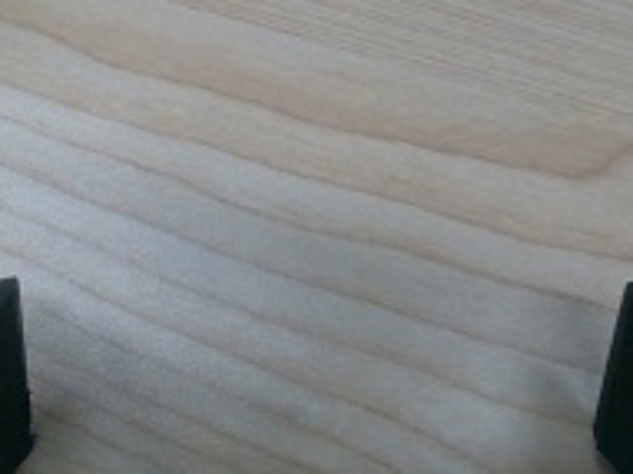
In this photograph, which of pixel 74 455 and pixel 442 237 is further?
pixel 442 237

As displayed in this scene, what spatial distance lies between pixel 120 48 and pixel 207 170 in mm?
33

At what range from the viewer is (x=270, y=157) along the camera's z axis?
124 mm

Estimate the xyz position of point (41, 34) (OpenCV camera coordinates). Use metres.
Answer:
(-0.053, -0.039, 0.135)

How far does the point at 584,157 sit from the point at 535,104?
0.01m

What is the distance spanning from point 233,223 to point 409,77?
0.146ft

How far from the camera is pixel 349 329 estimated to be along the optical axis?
0.355 feet

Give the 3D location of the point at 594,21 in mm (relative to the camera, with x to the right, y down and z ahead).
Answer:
(52, -41, 147)

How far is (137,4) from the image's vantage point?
14.1cm

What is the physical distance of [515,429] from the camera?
10.2cm

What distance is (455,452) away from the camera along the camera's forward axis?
100 mm

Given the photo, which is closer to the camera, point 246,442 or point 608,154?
point 246,442

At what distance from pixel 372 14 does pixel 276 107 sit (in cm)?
3.0

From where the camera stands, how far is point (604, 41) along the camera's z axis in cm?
14.4

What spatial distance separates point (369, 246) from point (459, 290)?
0.01m

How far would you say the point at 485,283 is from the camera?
11.4 cm

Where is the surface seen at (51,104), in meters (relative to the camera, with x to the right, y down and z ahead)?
(-0.048, -0.024, 0.127)

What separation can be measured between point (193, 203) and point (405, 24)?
2.23 inches

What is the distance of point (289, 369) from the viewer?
0.10 metres

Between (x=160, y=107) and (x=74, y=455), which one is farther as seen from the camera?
(x=160, y=107)

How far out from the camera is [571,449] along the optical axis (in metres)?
0.10
